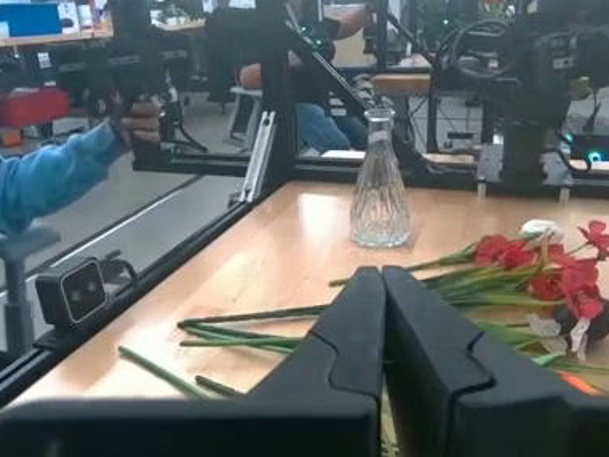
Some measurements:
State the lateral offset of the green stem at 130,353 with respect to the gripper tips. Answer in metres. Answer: left 0.171 metres
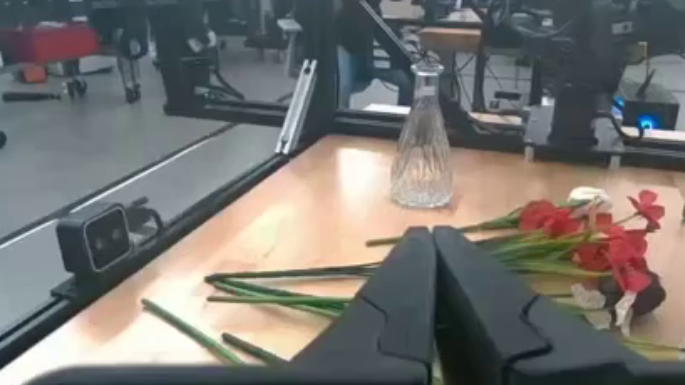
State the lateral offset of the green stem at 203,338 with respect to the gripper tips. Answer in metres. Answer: left 0.133 metres
